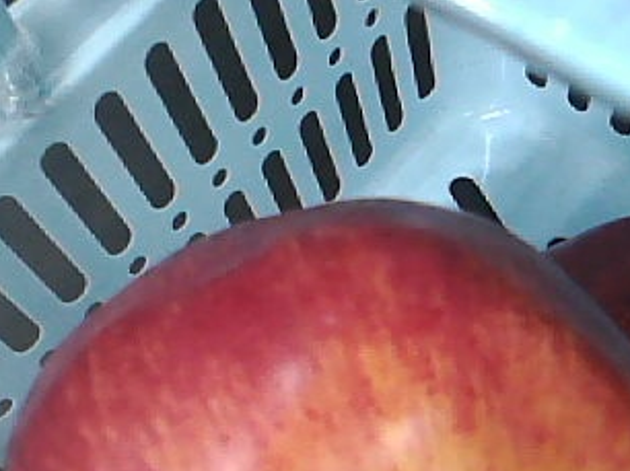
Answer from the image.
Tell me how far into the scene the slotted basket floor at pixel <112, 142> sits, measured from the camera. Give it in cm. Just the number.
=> 23.8
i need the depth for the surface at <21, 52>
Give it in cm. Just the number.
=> 20.5
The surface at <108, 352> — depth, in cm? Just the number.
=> 10.3
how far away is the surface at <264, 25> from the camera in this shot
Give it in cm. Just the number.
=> 25.1
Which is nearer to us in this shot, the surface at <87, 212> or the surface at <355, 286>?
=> surface at <355, 286>
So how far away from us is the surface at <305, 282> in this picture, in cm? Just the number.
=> 9.9
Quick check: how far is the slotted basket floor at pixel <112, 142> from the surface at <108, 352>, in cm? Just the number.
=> 14.1
